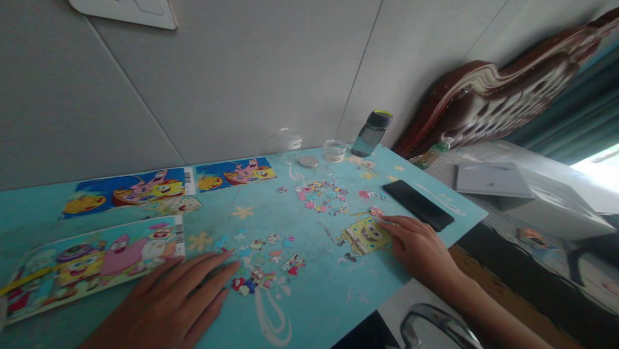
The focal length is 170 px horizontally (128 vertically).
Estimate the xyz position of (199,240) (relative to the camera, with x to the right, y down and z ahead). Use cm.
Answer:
(-16.3, 13.1, 28.0)

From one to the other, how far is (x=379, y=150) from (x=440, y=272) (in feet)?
1.49

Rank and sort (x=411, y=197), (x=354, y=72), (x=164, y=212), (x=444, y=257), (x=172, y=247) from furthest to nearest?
(x=411, y=197) > (x=354, y=72) > (x=164, y=212) > (x=172, y=247) > (x=444, y=257)

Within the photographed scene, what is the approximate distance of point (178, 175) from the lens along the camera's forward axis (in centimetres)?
36.7

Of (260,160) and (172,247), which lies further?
(260,160)

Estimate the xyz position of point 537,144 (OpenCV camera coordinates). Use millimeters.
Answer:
(1922, -340, 1189)

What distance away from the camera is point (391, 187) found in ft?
1.36

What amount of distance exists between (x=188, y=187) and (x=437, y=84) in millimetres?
763

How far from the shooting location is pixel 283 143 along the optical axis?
37.1 cm

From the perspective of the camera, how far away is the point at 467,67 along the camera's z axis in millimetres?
419

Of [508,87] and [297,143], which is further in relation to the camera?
[508,87]

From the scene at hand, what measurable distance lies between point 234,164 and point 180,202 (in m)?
0.14

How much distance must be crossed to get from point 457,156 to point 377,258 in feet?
3.46

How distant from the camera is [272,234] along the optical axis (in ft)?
0.96

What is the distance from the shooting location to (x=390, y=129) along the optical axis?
607mm

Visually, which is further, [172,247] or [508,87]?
[508,87]

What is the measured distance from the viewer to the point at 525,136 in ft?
3.85

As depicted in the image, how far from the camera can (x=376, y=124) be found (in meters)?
0.42

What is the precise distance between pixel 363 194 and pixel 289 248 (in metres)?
0.21

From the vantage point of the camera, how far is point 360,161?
494 mm

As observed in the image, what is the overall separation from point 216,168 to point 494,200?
1.00 m

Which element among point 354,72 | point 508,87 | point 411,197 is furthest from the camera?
point 508,87

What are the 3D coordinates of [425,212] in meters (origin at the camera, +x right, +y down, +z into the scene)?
(0.266, 0.113, 0.360)
